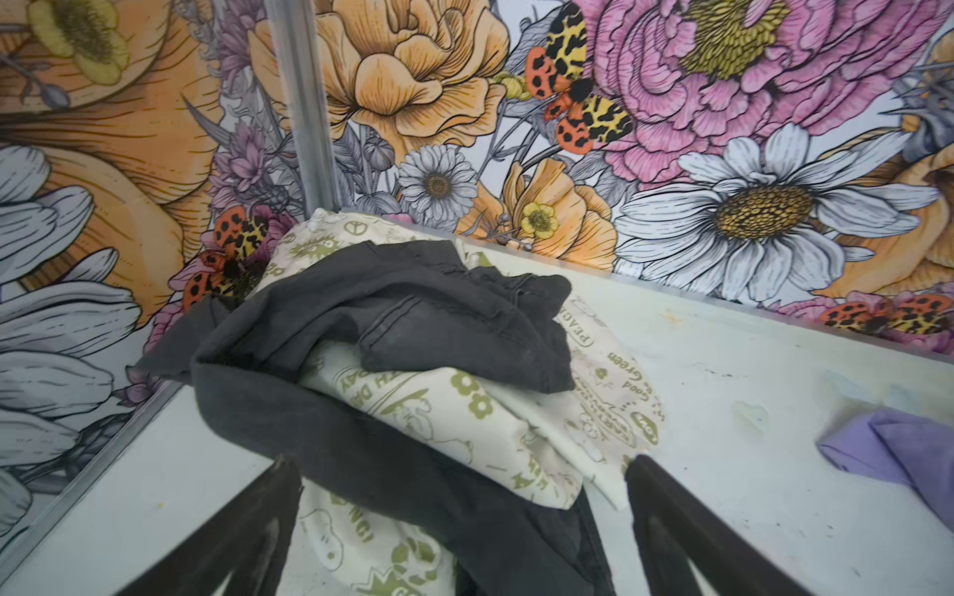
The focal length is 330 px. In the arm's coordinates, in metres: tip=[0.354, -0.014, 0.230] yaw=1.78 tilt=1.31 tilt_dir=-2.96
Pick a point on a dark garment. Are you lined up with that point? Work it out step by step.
Dark garment: pixel (512, 541)
Spot straight below the gripper: (430, 585)
Error right in the picture ≈ 0.043 m
Error up in the picture ≈ 0.014 m
Picture right, in the arm's axes = (cos(yaw), sin(yaw)) = (cos(1.78), sin(1.78)) = (-0.208, 0.978)
Picture up, in the arm's axes = (-sin(yaw), cos(yaw)) = (-0.978, -0.208)
Move = error right × picture right + error up × picture up = 0.043 × (-0.208, 0.978) + 0.014 × (-0.978, -0.208) = (-0.023, 0.039) m
Goal = tip + move = (0.354, -0.014) + (-0.023, 0.039) = (0.331, 0.025) m
Length of the move = √((-0.023)² + 0.039²) = 0.045 m
Lined up (within 0.02 m)? 0.045 ≥ 0.02, so no
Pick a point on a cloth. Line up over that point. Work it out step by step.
Cloth: pixel (372, 466)
Spot straight below the gripper: (430, 585)
Error right in the picture ≈ -0.038 m
Error up in the picture ≈ 0.040 m
Picture right, in the arm's axes = (cos(yaw), sin(yaw)) = (cos(1.78), sin(1.78)) = (-0.208, 0.978)
Picture up, in the arm's axes = (-sin(yaw), cos(yaw)) = (-0.978, -0.208)
Move = error right × picture right + error up × picture up = -0.038 × (-0.208, 0.978) + 0.040 × (-0.978, -0.208) = (-0.031, -0.045) m
Goal = tip + move = (0.354, -0.014) + (-0.031, -0.045) = (0.323, -0.059) m
Length of the move = √((-0.031)² + (-0.045)²) = 0.055 m
Lined up before the move (within 0.02 m)? 0.055 ≥ 0.02, so no
